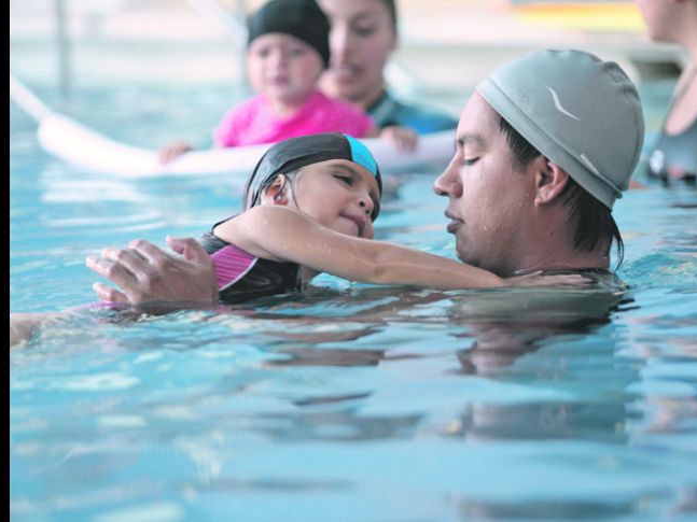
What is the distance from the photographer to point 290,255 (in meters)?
2.80

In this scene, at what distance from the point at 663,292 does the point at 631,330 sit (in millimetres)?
436

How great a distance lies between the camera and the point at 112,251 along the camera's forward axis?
281cm

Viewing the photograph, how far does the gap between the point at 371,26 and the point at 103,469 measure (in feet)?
16.1

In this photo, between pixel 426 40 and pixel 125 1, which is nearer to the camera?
pixel 426 40

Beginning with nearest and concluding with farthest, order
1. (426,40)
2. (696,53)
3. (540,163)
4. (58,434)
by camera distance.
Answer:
1. (58,434)
2. (540,163)
3. (696,53)
4. (426,40)

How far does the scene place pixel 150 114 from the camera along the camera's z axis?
878 centimetres

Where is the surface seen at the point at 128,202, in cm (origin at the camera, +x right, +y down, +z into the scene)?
(-97, -26, 517)

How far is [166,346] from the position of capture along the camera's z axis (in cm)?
248

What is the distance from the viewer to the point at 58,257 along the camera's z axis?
3.95 metres

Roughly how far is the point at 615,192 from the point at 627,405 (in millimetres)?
965

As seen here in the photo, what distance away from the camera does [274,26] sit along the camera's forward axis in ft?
19.0

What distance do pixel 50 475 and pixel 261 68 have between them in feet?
13.8

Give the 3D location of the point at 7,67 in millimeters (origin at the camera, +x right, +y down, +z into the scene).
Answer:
(-750, -426, 2567)

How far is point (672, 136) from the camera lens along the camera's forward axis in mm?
5356

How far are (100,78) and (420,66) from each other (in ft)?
10.7

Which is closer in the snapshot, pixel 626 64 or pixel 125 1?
pixel 626 64

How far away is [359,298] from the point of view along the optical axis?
2912 millimetres

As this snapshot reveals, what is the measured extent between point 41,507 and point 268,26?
4.32m

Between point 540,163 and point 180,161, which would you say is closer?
point 540,163

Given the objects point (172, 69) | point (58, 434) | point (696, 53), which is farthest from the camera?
point (172, 69)

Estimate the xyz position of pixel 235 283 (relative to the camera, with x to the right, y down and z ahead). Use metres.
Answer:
(-0.28, 0.06, 2.92)

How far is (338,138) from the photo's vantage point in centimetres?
317
